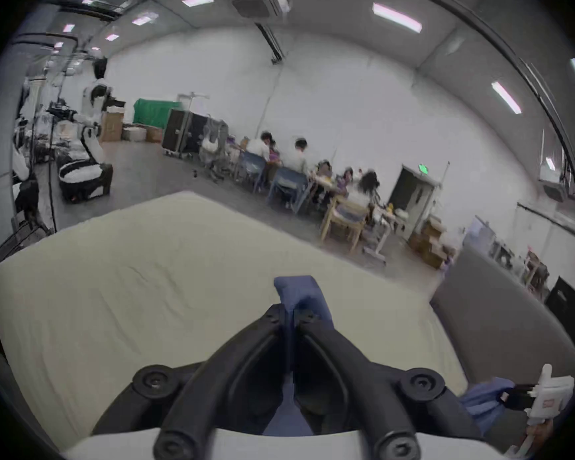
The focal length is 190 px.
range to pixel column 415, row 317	0.85 m.
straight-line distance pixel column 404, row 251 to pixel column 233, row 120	6.76 m.
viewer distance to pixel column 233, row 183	3.95 m.
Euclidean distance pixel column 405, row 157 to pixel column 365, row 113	1.85 m.
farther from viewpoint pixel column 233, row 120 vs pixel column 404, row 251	Pixel column 233, row 120.
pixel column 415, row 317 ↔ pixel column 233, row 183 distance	3.96 m.
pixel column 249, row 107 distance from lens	5.40 m.
